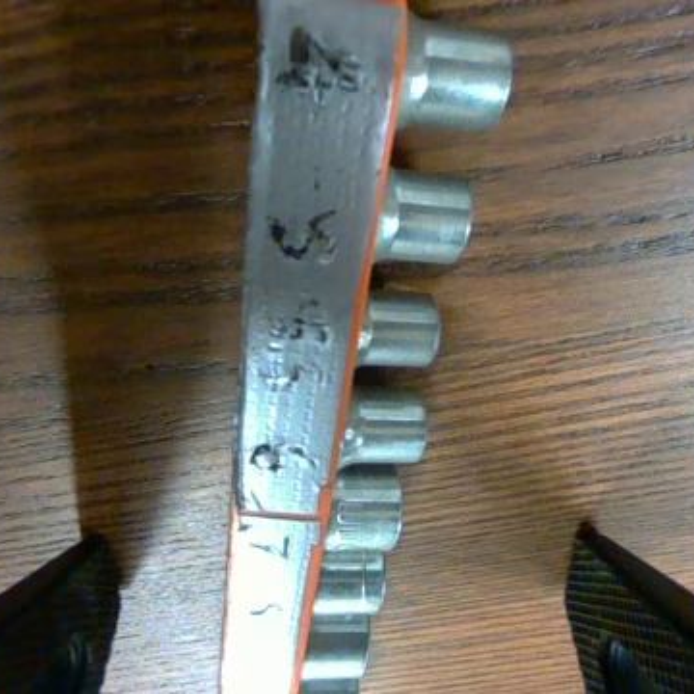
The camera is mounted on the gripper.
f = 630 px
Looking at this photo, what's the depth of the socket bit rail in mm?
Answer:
About 49mm.
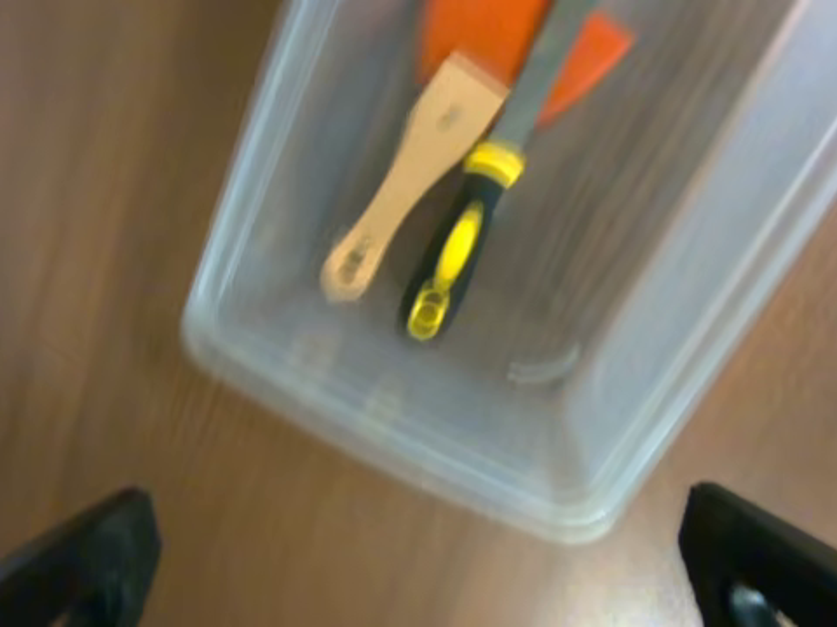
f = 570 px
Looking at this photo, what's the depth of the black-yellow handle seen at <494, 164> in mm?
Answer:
About 268mm.
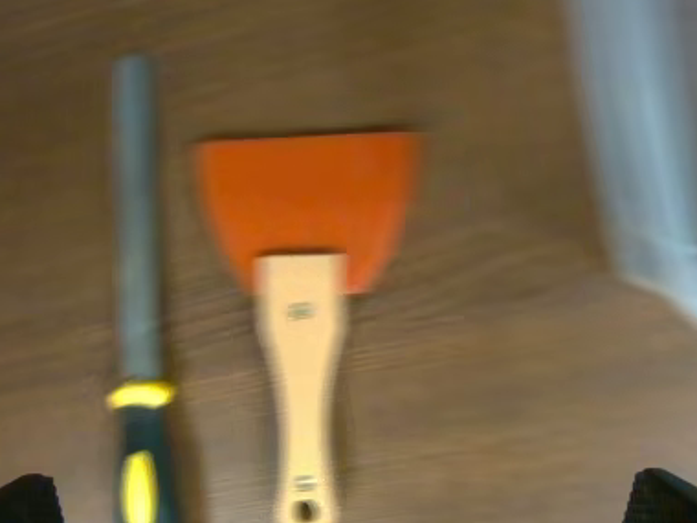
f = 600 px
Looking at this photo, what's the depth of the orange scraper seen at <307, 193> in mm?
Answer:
About 266mm.
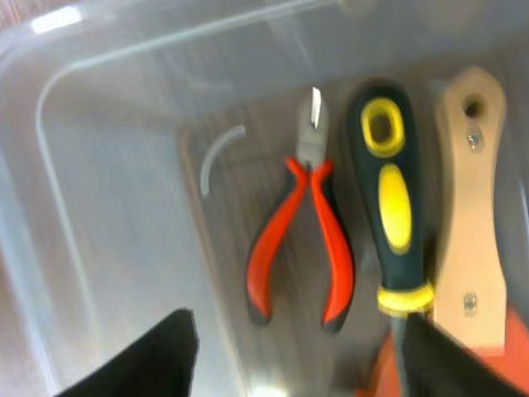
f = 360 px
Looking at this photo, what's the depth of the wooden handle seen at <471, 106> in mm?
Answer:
About 157mm.
